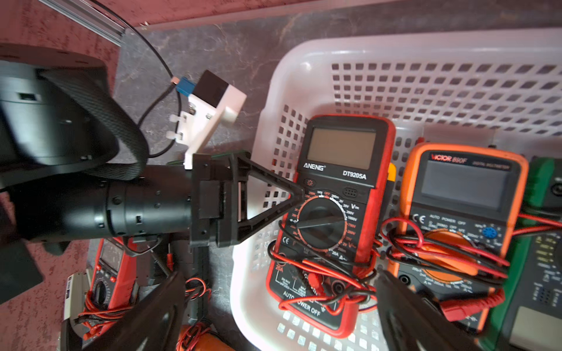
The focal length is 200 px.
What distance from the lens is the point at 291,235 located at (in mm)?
188

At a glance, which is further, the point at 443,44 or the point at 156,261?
the point at 156,261

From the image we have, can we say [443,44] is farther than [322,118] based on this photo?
No

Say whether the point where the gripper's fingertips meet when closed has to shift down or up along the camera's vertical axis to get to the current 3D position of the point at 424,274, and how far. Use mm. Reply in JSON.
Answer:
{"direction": "down", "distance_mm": 38}

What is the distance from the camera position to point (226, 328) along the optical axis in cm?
31.6

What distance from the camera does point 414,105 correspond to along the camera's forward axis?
19.6 cm

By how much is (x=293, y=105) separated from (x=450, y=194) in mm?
162

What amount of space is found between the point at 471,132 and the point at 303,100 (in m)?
0.172

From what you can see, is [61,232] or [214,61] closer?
[61,232]

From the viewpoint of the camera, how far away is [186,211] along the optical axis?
15.8 cm

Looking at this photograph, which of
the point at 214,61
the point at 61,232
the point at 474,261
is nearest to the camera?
the point at 61,232

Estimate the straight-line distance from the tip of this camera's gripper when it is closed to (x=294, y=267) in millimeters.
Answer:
90

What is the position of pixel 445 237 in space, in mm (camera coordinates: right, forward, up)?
(150, 176, -54)

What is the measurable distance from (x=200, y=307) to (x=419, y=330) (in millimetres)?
321

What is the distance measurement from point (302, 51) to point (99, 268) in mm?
484

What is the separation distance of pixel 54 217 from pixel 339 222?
209 millimetres

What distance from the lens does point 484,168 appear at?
165mm

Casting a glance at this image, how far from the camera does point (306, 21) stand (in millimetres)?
290

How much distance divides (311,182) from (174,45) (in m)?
0.398

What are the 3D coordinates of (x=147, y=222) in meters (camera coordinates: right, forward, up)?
(-0.099, 0.151, -0.036)

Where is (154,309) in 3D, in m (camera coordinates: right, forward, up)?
(-0.045, 0.073, -0.047)

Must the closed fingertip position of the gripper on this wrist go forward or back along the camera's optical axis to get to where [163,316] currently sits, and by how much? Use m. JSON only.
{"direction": "back", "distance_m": 0.017}

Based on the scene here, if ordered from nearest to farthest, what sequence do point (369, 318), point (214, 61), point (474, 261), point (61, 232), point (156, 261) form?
point (61, 232), point (474, 261), point (369, 318), point (156, 261), point (214, 61)

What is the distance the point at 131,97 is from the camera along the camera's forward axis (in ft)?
1.446

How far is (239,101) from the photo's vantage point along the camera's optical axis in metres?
0.192

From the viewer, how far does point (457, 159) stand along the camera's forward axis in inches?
6.80

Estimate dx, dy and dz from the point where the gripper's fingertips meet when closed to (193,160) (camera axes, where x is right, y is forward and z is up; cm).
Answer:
(-6.3, 5.1, 5.9)
